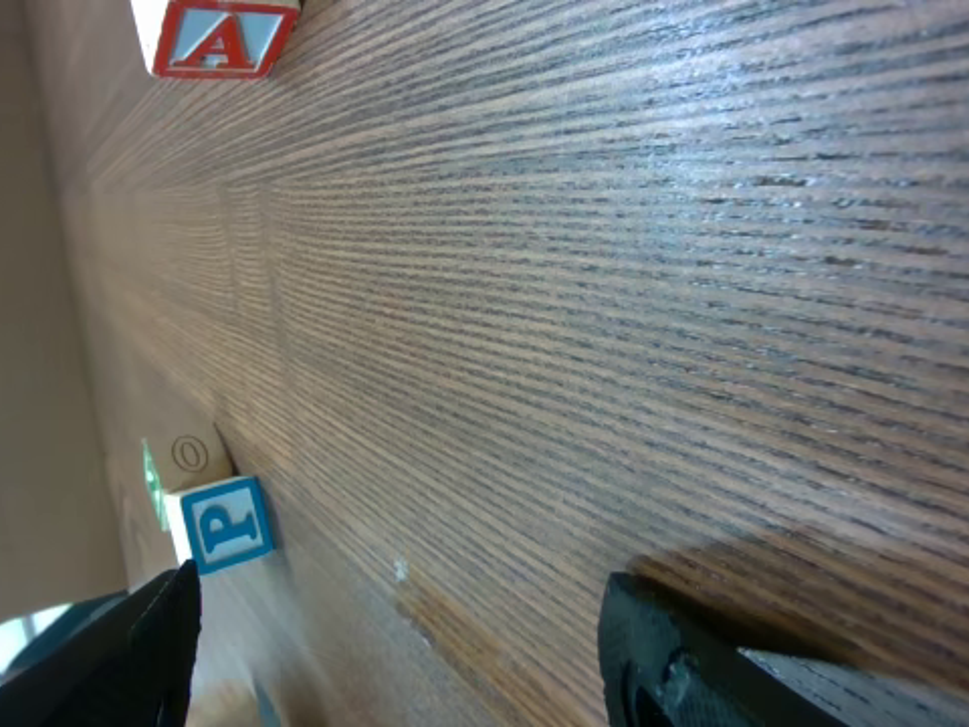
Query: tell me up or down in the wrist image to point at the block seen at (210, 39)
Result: Go up to aim at the block seen at (210, 39).
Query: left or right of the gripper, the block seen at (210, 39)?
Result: From what I can see, left.
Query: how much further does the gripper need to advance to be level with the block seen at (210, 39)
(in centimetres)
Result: Looks like 9.0 cm.
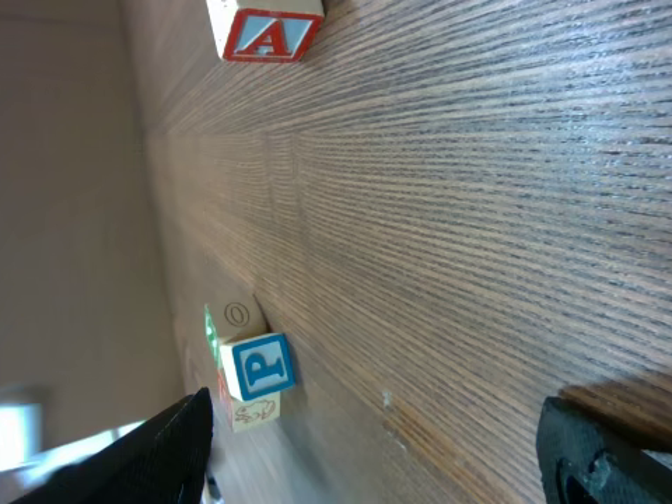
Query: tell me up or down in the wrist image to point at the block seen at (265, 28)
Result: Go up to aim at the block seen at (265, 28).
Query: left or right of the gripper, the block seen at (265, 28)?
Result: From what I can see, left.
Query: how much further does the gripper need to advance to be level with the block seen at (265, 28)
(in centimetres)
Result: Looks like 9.0 cm.
